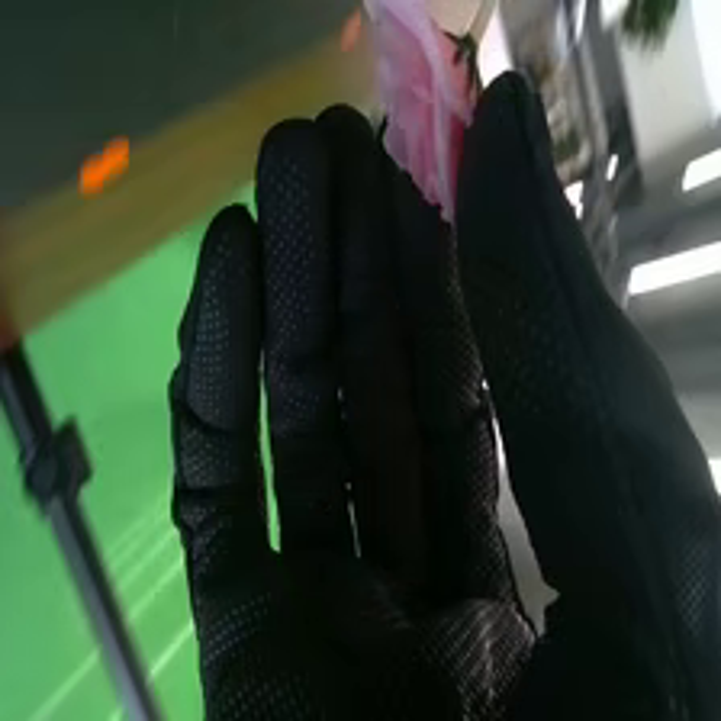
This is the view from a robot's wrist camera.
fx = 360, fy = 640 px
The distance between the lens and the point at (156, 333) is 956 mm.
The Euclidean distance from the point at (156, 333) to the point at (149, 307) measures 41 mm.
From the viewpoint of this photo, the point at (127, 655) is 290 mm away.
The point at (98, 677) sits 922 mm from the camera.
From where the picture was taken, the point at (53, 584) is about 884 mm away.
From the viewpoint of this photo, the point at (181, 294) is 996 mm away.
